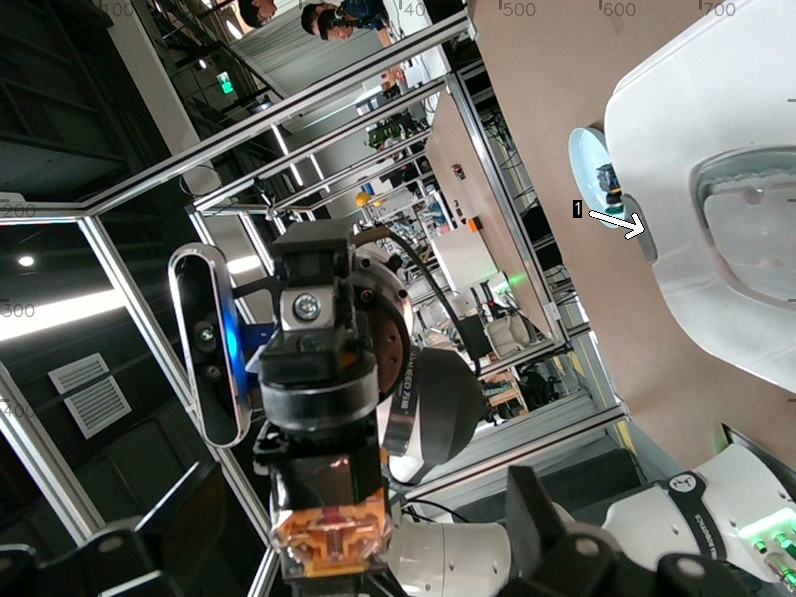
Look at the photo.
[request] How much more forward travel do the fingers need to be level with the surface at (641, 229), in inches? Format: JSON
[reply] {"answer_in": 10.1}
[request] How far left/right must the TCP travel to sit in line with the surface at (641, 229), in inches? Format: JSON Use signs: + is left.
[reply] {"left_in": -8.6}
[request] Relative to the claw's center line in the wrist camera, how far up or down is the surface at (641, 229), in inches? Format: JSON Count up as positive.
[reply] {"up_in": 3.6}
